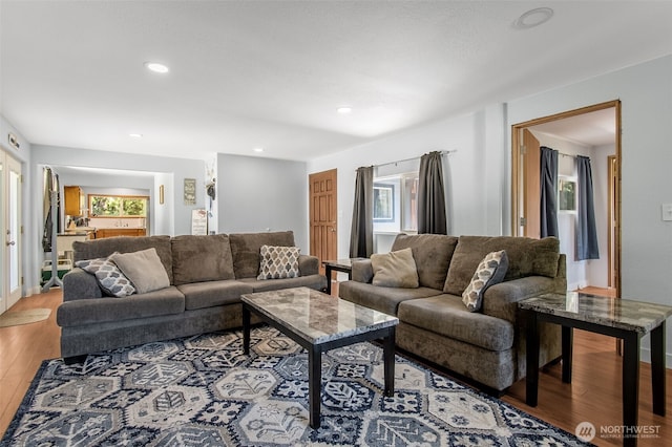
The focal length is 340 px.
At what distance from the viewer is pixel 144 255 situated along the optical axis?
128 inches

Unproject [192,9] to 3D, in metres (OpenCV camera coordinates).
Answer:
(-0.79, -1.18, 1.89)

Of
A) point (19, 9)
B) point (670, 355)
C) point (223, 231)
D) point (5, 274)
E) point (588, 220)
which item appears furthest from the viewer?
point (223, 231)

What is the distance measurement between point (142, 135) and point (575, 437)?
5.33 metres

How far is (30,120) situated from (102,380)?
3.27 m

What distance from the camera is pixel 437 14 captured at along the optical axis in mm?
1945

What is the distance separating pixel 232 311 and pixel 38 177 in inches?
167

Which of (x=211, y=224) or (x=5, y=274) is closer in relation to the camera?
(x=5, y=274)

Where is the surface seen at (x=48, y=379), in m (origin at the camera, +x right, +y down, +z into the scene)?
(-1.95, 1.06, 2.34)

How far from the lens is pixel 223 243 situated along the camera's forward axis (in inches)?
152

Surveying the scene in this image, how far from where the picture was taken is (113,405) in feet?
6.57

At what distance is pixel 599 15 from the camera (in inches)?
77.8

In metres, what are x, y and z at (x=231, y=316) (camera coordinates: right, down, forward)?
(-0.99, 0.88, 3.27)

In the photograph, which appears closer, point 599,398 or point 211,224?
point 599,398

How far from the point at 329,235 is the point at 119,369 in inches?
164

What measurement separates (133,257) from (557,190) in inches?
202

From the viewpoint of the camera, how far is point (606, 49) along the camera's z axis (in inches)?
94.2

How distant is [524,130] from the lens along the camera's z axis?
3508 millimetres

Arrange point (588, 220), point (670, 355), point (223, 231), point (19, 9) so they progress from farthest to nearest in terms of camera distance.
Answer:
1. point (223, 231)
2. point (588, 220)
3. point (670, 355)
4. point (19, 9)

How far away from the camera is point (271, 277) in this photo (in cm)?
379

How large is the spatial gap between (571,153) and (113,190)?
10.6 m

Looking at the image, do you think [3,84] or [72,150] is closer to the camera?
[3,84]

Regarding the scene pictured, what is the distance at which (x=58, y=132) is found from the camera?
14.6 ft
